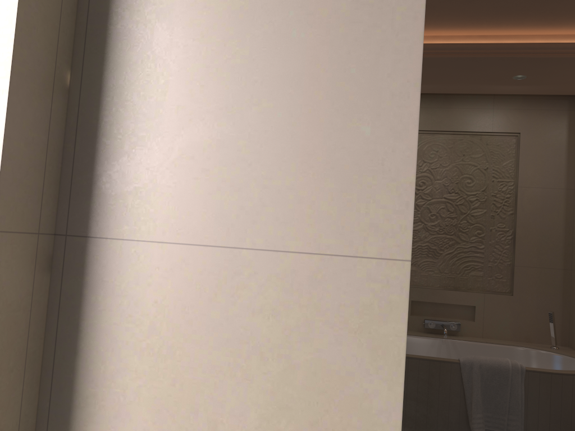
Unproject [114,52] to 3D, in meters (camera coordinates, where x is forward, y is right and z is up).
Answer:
(0.69, -0.24, 0.23)

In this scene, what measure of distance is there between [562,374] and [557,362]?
2.49 ft

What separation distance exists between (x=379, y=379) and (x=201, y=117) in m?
0.40

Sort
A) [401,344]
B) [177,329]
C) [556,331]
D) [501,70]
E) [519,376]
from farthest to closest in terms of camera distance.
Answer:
[556,331]
[501,70]
[519,376]
[177,329]
[401,344]

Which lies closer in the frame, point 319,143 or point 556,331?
point 319,143

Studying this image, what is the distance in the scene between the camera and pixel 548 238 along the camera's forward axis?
397cm

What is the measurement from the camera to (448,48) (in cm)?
329

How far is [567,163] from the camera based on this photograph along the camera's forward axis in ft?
13.1

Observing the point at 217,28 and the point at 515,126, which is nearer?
the point at 217,28

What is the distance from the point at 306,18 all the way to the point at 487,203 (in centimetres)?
382

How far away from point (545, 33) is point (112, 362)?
3.45 metres

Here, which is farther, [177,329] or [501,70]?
[501,70]

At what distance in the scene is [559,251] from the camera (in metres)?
3.95

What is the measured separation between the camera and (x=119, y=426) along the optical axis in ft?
2.13

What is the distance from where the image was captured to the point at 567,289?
392 centimetres

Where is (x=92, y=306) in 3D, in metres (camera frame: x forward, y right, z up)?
(0.67, -0.26, -0.12)

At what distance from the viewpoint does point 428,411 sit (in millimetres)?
3046

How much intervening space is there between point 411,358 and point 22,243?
2827 millimetres

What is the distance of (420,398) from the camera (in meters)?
3.06

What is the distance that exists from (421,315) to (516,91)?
194 centimetres

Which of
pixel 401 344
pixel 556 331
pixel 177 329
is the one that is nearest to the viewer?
pixel 401 344

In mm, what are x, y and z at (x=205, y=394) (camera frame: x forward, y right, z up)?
(632, -104, -227)

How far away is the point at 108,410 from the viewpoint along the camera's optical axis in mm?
655
